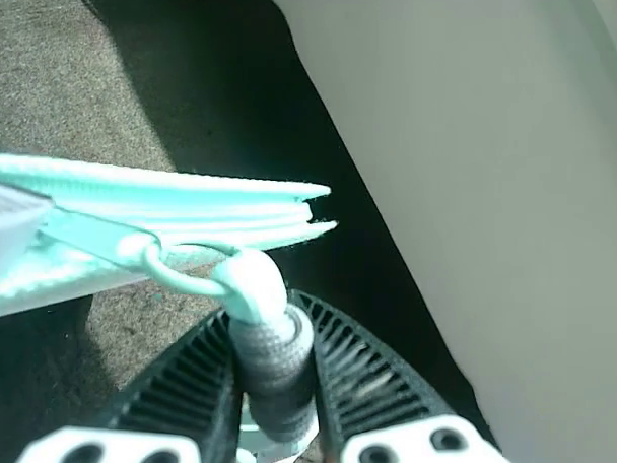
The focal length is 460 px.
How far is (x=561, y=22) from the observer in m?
0.278

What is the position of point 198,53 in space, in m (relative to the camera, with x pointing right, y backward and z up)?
(-0.091, -0.380, 0.147)

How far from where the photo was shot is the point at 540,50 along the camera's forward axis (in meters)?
0.294

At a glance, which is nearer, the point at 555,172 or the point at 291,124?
the point at 555,172

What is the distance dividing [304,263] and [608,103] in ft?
0.802

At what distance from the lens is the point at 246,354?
0.103m

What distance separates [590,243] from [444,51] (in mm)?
176

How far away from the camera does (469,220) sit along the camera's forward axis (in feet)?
1.269

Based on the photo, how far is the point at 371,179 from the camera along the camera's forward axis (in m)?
0.441

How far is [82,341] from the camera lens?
285 millimetres

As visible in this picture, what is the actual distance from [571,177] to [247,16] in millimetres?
304

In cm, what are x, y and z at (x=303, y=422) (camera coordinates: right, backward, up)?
(-0.1, -11.5, -4.8)

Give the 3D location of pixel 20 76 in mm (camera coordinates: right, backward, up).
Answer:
(-187, -302, 101)

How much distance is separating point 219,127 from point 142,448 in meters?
0.329

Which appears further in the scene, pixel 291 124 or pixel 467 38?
pixel 291 124

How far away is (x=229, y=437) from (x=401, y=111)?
1.128 ft

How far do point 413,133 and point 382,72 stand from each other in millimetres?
58

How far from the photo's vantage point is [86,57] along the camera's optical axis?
32.9 centimetres

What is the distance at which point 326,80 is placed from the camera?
1.420 feet

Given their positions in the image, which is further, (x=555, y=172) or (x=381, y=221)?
(x=381, y=221)

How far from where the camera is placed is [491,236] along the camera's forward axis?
0.378 meters
